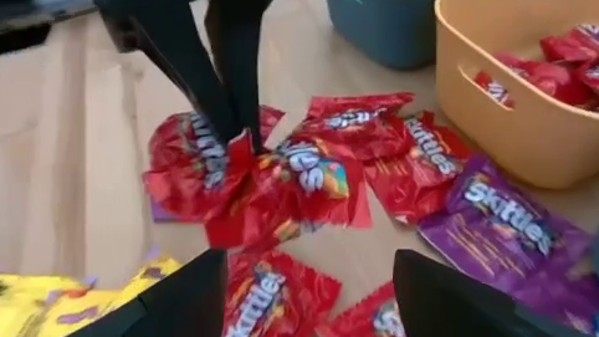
1. Okay, point (472, 330) versus point (228, 27): which one's closer to the camera?
point (472, 330)
2. Point (146, 306) — depth?
approx. 6.8 centimeters
3. Is point (77, 44) less than 34 centimeters from the camera? Yes or no?
no
4. How far does point (323, 214) lie from the point of view of this shot?
approx. 14.0 centimeters
5. At what distance from the camera does point (456, 20) appear?
approx. 29.8 centimeters
6. How far back from the lens is point (118, 110)?
approx. 36.0 centimeters
